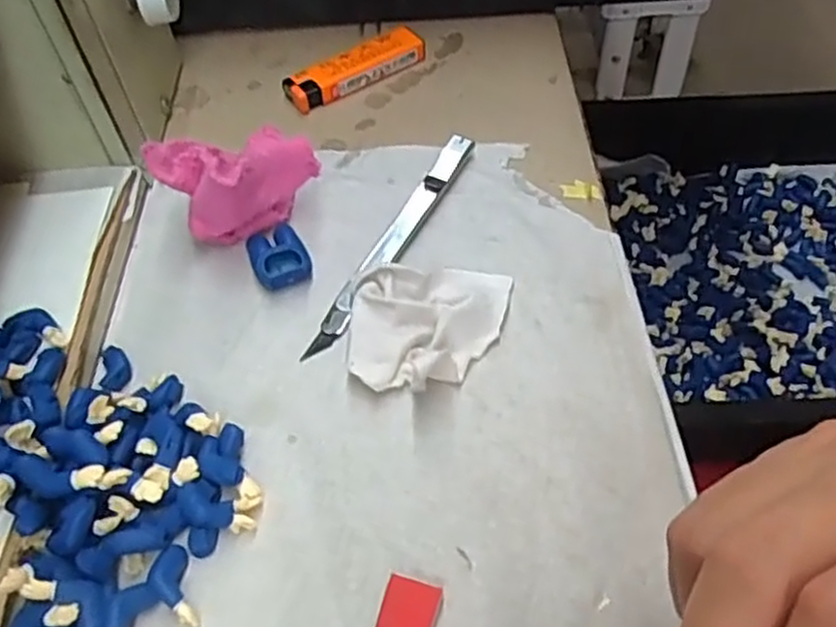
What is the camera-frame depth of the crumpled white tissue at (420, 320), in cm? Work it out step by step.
Edges: (348, 328), (502, 328)
Physical size across the view: about 6.1 cm
Apparent size = 502 - 348 = 154 px
Focal length: about 760 px
Distance from the camera = focal length * physical size / apparent size = 760 * 6.1 / 154 = 30.1 cm
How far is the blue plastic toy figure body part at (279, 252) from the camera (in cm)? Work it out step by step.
Edges: (277, 225), (302, 283)
Physical size across the view: about 2.8 cm
Apparent size = sqrt((302 - 277)^2 + (283 - 225)^2) = 63 px
Distance from the camera = focal length * physical size / apparent size = 760 * 2.8 / 63 = 33.8 cm
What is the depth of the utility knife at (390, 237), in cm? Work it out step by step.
Edges: (467, 138), (308, 359)
Physical size across the view: about 12.1 cm
Apparent size = sqrt((467 - 308)^2 + (359 - 138)^2) = 272 px
Distance from the camera = focal length * physical size / apparent size = 760 * 12.1 / 272 = 33.8 cm
